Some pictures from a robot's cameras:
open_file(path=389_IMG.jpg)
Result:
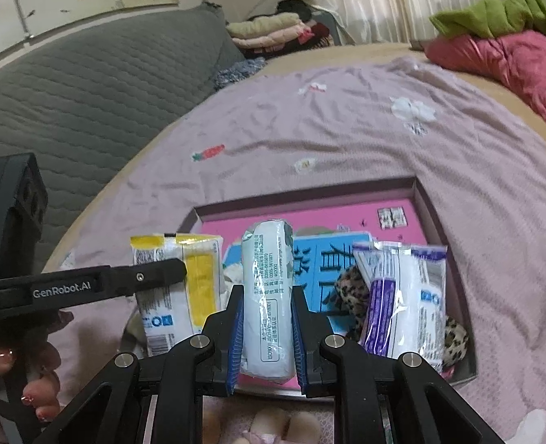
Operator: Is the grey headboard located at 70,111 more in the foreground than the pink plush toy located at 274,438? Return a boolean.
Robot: false
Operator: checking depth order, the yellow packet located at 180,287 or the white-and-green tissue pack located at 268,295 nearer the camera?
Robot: The white-and-green tissue pack is the nearer one.
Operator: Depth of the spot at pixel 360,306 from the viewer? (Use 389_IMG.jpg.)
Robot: Its depth is about 6.7 in.
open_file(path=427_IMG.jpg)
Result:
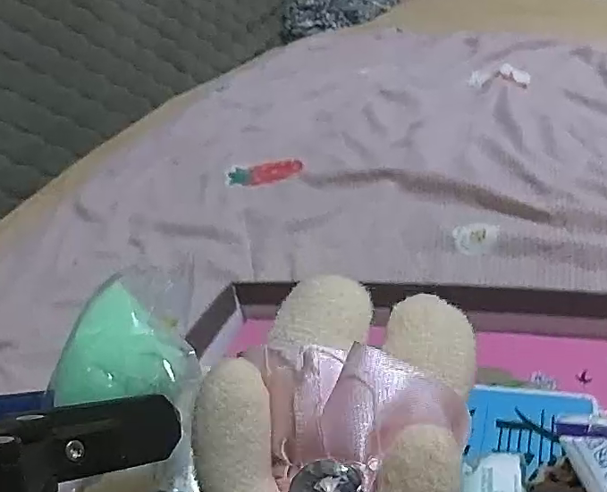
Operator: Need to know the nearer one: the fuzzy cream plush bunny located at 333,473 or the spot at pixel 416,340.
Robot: The fuzzy cream plush bunny located at 333,473, it seems.
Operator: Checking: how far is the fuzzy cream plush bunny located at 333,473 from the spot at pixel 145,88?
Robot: Roughly 36.5 in.
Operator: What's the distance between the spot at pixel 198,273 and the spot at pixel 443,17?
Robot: roughly 40.1 in
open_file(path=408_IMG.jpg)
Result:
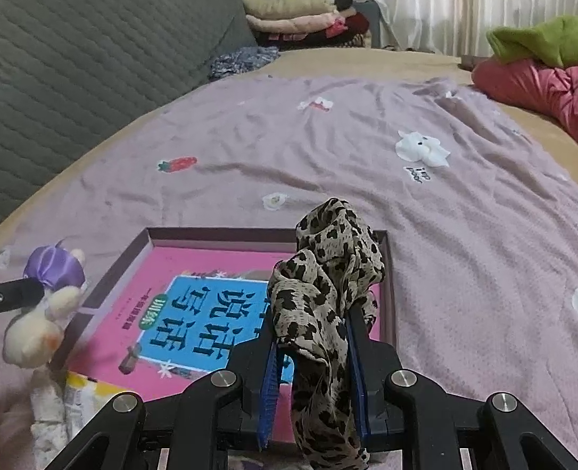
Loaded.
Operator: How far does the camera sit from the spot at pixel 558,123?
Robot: The depth is 24.6 in.
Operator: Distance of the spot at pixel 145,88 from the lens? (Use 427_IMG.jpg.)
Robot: About 36.2 in from the camera.
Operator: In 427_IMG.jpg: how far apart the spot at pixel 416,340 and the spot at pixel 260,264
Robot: Approximately 12.4 in.
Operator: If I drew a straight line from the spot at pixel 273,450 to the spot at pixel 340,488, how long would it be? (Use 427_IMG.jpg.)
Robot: roughly 0.6 in
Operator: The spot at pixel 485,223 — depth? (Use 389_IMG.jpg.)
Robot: Its depth is about 8.0 in.
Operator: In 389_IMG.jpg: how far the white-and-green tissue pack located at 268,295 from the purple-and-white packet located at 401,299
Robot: Looks like 3.3 in.
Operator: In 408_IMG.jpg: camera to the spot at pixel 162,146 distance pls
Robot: Maybe 25.5 in.
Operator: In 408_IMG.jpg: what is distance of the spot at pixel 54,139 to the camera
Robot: Approximately 25.0 in.
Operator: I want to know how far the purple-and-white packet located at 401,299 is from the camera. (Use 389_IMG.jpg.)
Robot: Depth: 5.2 in.
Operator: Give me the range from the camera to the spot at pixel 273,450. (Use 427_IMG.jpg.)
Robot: Its depth is about 4.1 in.
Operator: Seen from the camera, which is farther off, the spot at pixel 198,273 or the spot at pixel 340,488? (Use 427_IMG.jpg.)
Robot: It's the spot at pixel 198,273.
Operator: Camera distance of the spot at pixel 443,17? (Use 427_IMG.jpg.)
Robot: Roughly 46.5 in.
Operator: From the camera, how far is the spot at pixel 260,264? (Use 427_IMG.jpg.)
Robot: The depth is 16.9 in.
